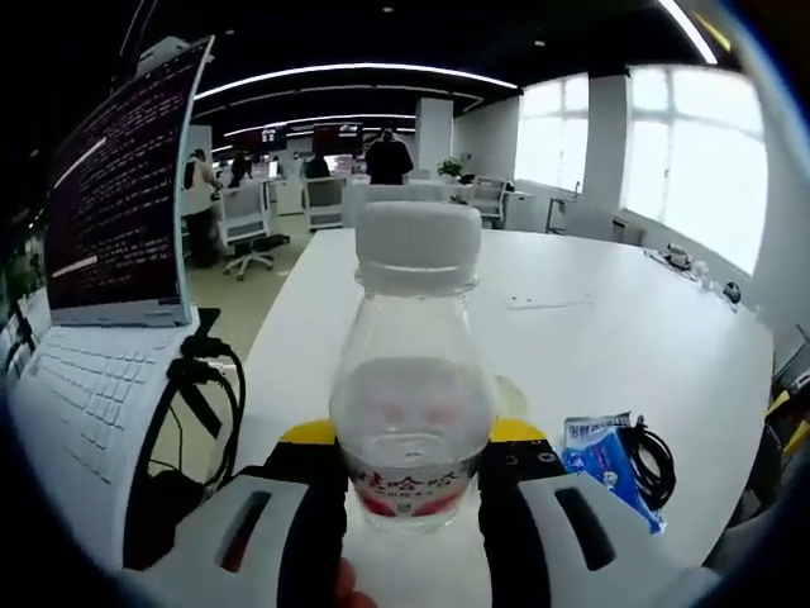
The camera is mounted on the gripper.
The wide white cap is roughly two centimetres across.
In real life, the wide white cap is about three centimetres long.
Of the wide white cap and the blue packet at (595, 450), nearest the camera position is the wide white cap.
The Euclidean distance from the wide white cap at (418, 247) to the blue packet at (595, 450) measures twenty-seven centimetres.
